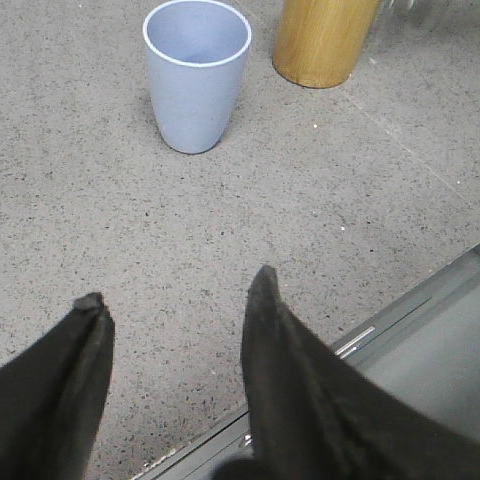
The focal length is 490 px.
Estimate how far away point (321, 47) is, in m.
0.446
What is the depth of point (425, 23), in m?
0.549
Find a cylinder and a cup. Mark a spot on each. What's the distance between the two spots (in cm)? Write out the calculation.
Cylinder: at (322, 32), depth ≈ 43.4 cm
Cup: at (198, 39), depth ≈ 39.8 cm
Offset across the image ≈ 11.1 cm
Depth offset = 43.4 − 39.8 = 3.6 cm
Straight-line distance = √(offset across the image² + depth offset²) = √(11.1² + 3.6²) = 11.7 cm
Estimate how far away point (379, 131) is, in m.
0.453
